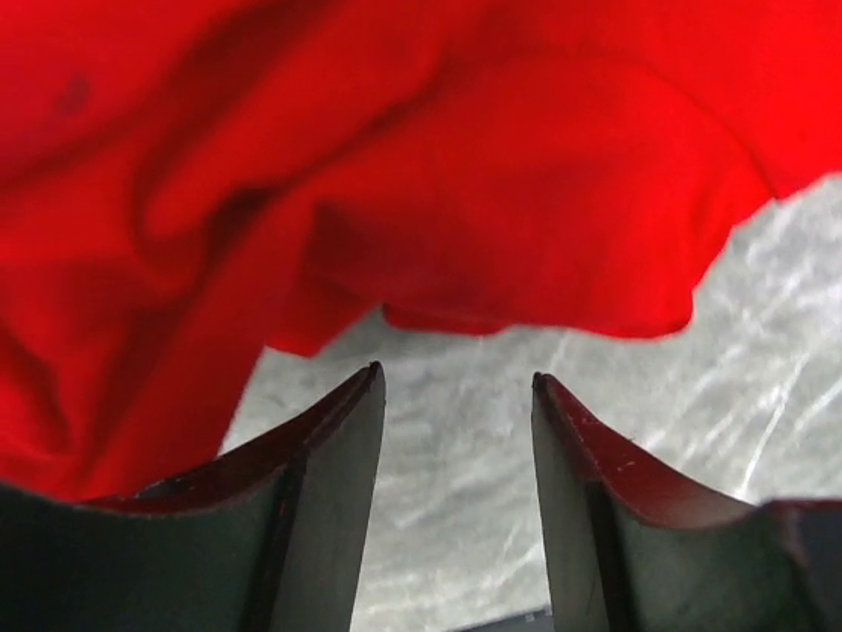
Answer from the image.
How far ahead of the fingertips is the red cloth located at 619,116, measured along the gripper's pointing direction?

0.030 m

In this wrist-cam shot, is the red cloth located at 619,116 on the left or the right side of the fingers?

right

